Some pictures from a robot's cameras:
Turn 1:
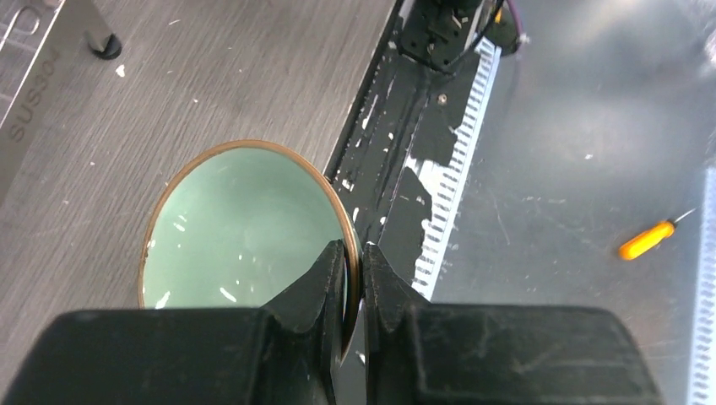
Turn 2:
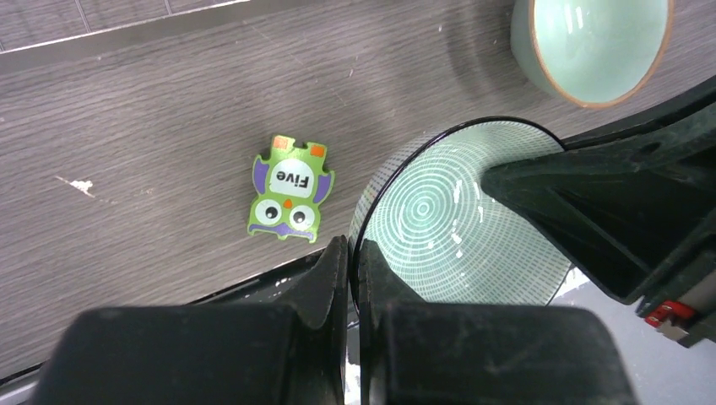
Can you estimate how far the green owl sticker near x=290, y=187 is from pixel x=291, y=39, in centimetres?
10.1
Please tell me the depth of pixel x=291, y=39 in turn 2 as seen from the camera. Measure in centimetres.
24.6
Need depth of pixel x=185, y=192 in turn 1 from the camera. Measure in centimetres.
17.7
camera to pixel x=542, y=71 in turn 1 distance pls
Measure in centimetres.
43.6
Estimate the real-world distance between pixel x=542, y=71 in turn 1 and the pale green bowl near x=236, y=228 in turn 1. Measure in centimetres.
41.6
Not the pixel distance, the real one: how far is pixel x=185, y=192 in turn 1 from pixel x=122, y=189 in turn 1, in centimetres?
15.2
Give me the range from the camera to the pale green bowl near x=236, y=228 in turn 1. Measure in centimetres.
18.8
